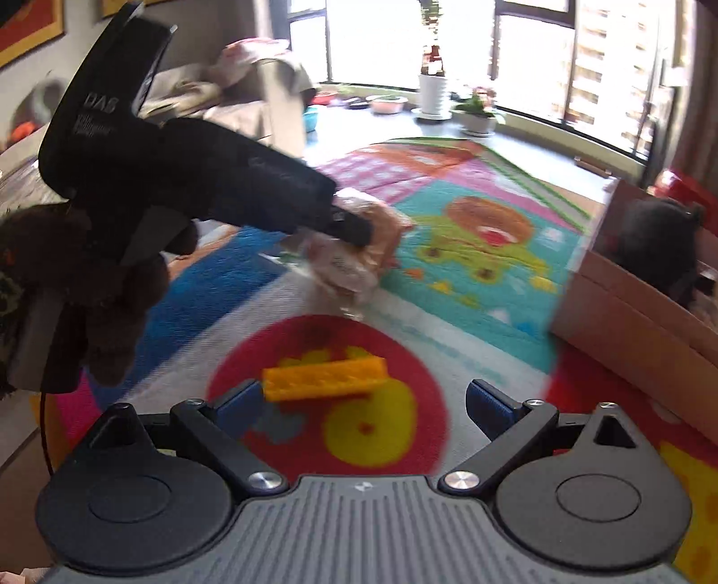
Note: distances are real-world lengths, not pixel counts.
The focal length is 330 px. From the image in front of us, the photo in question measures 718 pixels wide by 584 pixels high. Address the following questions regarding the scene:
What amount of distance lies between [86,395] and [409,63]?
3.536m

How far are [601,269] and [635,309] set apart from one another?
1.30 inches

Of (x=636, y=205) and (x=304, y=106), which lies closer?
(x=636, y=205)

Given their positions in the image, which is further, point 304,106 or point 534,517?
point 304,106

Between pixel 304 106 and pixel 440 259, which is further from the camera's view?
pixel 304 106

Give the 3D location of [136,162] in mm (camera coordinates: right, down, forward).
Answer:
(-93, -57, 105)

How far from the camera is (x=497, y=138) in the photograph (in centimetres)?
230.3

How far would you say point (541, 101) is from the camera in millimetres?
2183

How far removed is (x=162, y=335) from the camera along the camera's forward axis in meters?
0.205

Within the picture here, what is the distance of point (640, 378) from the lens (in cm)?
16.0

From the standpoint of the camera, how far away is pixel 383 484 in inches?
2.20

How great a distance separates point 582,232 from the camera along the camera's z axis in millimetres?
297

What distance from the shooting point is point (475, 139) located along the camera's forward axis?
2.230 meters

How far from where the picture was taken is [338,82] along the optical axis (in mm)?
3278

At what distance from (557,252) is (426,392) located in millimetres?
197

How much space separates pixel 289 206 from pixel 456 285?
0.459 feet

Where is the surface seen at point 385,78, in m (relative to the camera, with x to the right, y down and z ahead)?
(0.230, -2.336, 2.938)
